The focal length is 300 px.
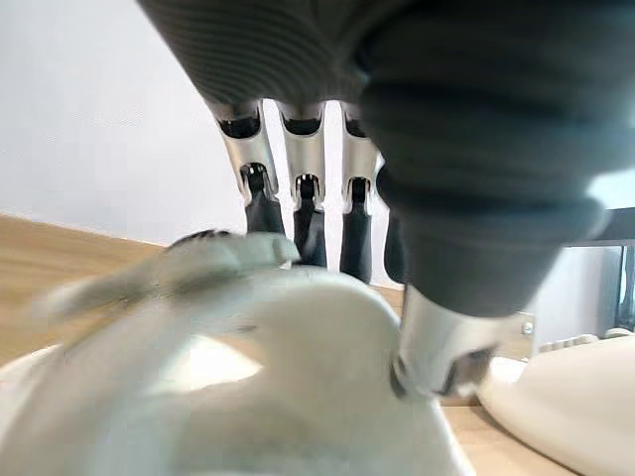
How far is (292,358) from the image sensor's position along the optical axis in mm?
98

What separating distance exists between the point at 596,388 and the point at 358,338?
0.537ft

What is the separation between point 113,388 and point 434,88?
0.086m

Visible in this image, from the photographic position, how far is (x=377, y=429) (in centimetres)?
9.2

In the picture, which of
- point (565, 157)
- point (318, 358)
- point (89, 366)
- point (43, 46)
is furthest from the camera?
point (43, 46)

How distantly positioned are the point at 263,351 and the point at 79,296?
0.204 ft

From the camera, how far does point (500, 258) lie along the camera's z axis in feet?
0.158

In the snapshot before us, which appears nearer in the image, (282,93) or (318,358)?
(282,93)

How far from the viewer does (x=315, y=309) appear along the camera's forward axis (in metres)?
0.091

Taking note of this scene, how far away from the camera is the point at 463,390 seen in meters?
0.071

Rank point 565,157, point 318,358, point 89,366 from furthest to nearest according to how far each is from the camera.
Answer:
point 318,358
point 89,366
point 565,157

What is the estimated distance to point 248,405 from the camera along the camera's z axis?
0.307 feet

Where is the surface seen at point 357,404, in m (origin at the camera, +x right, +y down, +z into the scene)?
(0.010, 0.050, 0.094)

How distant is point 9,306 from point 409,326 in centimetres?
11.6

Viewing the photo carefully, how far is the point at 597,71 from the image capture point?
3.3cm

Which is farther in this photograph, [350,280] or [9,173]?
[9,173]

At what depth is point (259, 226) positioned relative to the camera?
9.7cm

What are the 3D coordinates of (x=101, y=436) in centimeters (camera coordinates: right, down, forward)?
(-4.7, 4.0, 6.3)

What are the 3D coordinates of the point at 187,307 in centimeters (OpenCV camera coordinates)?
(-3.4, 1.5, 7.2)

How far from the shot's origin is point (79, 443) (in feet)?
0.198

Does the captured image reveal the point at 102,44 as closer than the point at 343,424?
No
